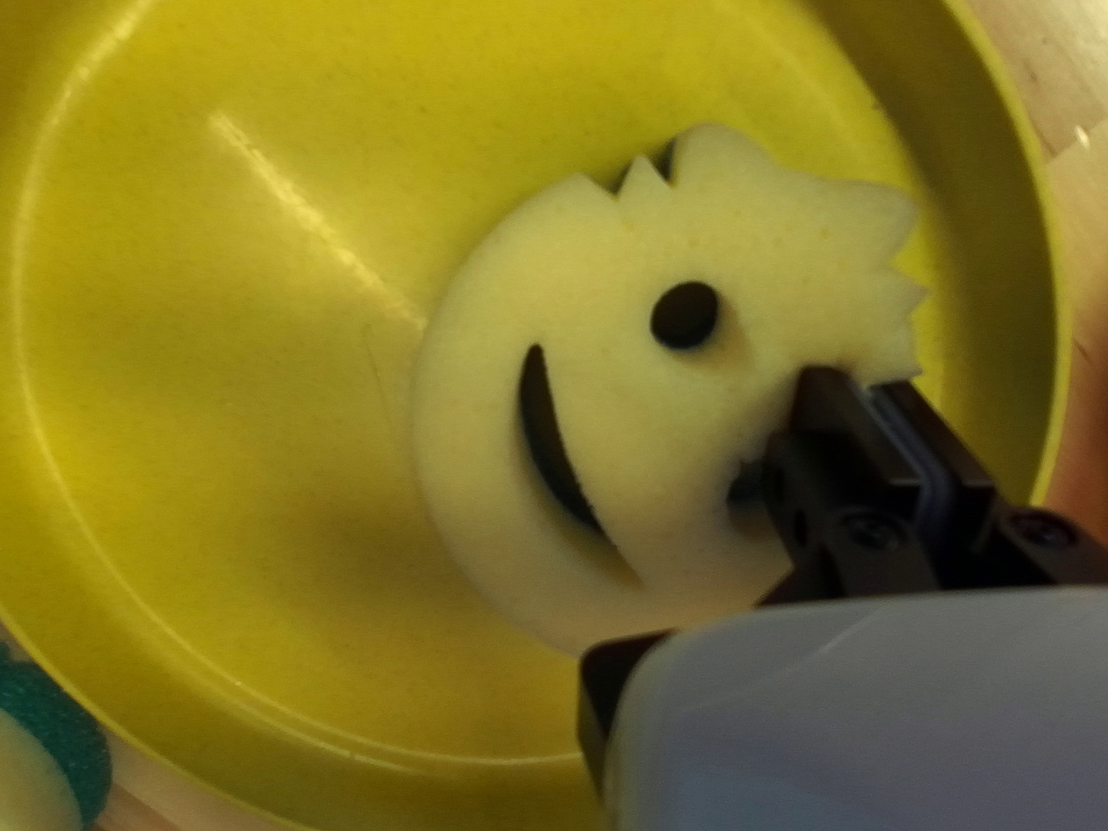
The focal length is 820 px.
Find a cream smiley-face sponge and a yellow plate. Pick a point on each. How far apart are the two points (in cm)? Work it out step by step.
Cream smiley-face sponge: pixel (598, 276), depth ≈ 15.8 cm
Yellow plate: pixel (168, 384), depth ≈ 20.0 cm
Gap in the image plane ≈ 10.3 cm
Depth gap = 20.0 - 15.8 = 4.2 cm
Straight-line distance = √(gap in the image plane² + depth gap²) = √(10.3² + 4.2²) = 11.1 cm
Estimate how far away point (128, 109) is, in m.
0.175
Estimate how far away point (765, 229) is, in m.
0.152
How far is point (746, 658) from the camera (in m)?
0.074
